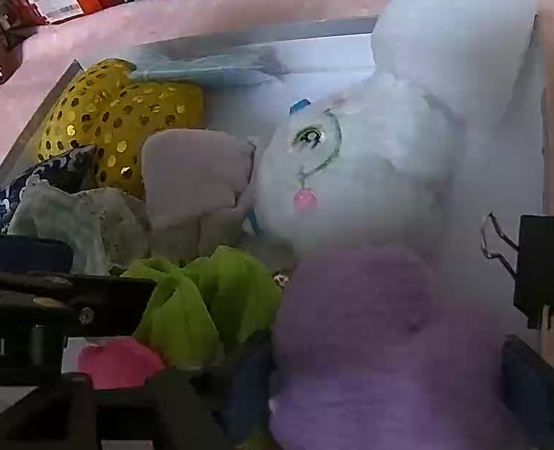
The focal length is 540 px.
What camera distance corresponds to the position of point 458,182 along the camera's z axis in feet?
0.651

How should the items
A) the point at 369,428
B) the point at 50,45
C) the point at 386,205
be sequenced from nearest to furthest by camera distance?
the point at 369,428 → the point at 386,205 → the point at 50,45

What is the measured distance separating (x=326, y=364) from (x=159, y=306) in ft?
0.188

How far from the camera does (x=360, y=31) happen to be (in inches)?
10.11

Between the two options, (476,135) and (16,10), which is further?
(16,10)

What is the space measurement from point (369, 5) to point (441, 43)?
151 millimetres

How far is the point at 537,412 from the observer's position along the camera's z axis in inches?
3.62

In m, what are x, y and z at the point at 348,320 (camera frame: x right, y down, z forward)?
(0.017, 0.024, 0.131)

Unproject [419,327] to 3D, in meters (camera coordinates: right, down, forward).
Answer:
(0.034, 0.025, 0.126)

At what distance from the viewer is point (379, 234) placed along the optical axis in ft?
0.592

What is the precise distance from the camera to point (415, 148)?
7.54 inches

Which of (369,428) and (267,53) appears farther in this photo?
(267,53)

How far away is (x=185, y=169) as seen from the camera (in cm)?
22.0

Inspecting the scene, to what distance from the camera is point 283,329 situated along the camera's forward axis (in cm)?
13.7

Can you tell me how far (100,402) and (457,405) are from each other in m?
0.076

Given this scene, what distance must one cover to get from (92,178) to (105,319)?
0.146m

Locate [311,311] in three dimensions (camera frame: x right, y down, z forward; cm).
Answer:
(0.8, 2.2, 13.6)

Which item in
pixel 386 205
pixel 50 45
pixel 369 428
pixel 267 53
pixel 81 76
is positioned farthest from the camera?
pixel 50 45

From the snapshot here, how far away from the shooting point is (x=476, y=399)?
11.1 centimetres

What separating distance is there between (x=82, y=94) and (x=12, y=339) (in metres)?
0.234

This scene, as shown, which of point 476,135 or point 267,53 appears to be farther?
point 267,53

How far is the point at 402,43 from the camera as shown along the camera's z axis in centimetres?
18.6
